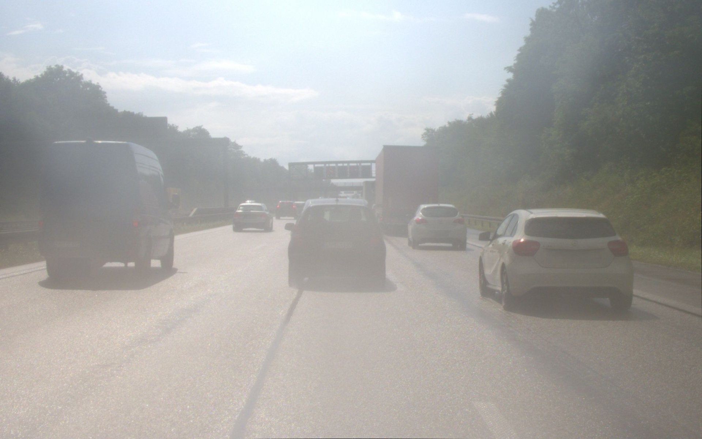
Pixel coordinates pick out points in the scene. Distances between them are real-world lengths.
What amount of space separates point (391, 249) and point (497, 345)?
8250 millimetres

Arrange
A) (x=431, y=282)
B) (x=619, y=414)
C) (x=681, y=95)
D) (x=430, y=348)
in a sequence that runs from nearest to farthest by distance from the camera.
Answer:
1. (x=619, y=414)
2. (x=430, y=348)
3. (x=431, y=282)
4. (x=681, y=95)

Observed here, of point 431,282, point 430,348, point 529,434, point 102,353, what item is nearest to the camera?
point 529,434

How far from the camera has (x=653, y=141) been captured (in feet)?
215

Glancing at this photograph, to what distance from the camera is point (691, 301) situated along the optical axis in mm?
19525

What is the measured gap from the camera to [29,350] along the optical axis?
12.6 meters

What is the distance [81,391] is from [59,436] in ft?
5.85

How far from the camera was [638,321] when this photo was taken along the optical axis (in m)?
16.1

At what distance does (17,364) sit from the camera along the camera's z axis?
459 inches

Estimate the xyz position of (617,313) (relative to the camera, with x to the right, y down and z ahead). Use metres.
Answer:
(3.69, 1.34, 17.18)

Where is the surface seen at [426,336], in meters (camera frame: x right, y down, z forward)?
(0.88, 1.37, 14.23)

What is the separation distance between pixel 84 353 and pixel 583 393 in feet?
16.9

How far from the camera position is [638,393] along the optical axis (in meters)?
9.98

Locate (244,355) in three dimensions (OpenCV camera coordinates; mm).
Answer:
(-1034, 1382, 12420)

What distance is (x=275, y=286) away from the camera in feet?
72.4

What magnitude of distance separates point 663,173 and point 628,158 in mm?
10243

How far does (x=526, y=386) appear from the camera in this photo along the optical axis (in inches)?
410

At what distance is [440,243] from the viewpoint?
40.2m

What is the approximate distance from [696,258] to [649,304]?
15.9 m

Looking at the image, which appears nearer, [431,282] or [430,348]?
[430,348]

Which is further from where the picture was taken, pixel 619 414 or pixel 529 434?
pixel 619 414

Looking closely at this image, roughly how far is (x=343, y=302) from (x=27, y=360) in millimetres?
7517

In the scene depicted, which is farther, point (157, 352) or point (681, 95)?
point (681, 95)
